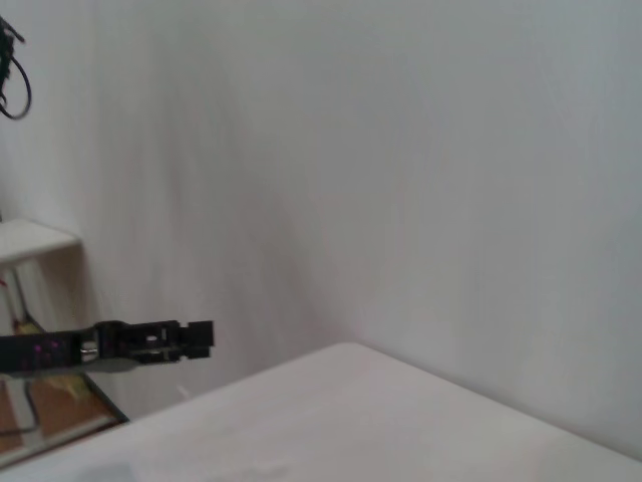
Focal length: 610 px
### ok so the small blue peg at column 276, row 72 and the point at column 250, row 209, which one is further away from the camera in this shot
Not in this picture.

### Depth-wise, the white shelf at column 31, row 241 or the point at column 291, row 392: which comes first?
The point at column 291, row 392.

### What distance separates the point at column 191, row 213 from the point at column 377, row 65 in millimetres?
Around 596 millimeters.

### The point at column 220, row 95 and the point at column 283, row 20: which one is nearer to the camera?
The point at column 283, row 20.

